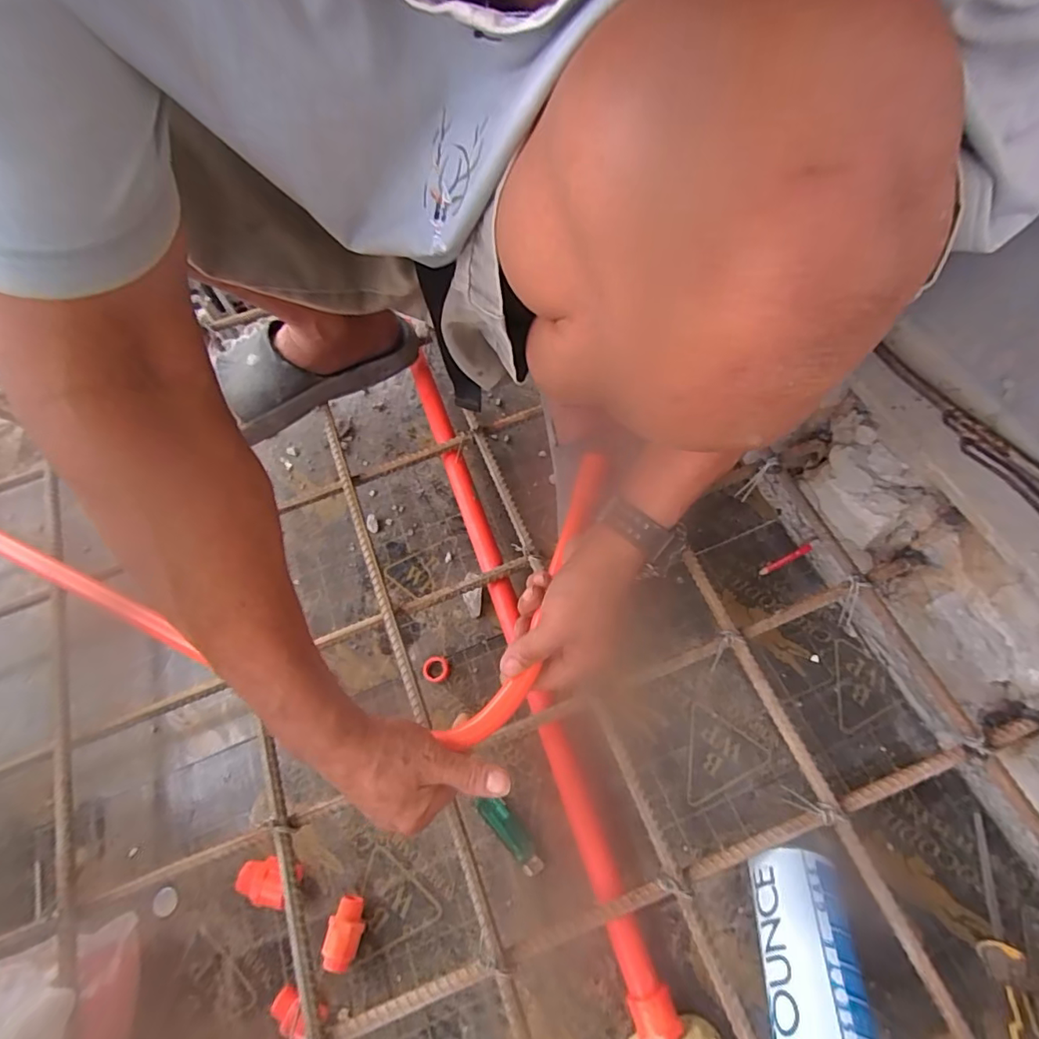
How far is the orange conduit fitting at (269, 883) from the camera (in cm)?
47.0
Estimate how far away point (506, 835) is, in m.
0.48
